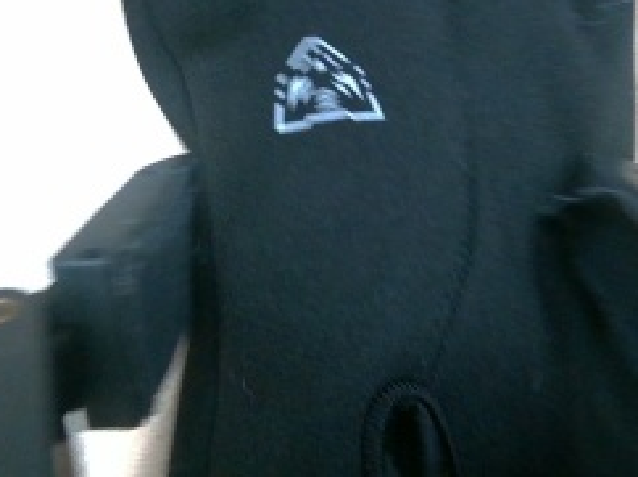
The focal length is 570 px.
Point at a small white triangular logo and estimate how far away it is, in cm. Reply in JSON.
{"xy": [322, 90], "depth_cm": 11.1}
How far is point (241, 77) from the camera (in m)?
0.113
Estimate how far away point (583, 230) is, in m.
0.099
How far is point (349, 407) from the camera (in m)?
0.096
